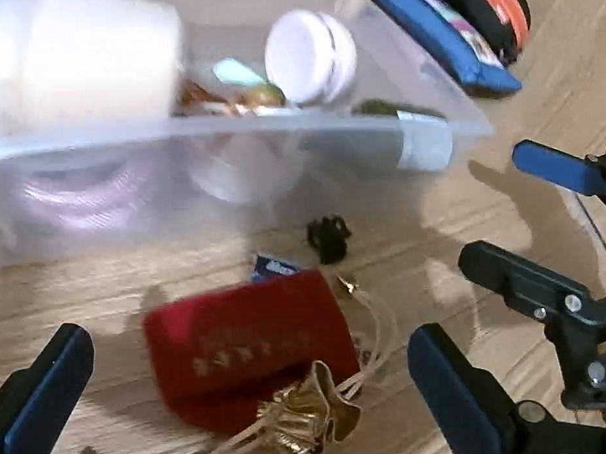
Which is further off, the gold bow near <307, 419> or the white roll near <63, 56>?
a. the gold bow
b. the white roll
a. the gold bow
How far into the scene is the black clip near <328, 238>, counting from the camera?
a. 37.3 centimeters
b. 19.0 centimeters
b. 19.0 centimeters
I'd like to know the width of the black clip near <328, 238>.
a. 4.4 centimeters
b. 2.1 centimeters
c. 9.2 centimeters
b. 2.1 centimeters
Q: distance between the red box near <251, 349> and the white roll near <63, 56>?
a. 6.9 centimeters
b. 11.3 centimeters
b. 11.3 centimeters
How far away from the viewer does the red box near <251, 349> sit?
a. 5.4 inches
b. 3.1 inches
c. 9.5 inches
a. 5.4 inches
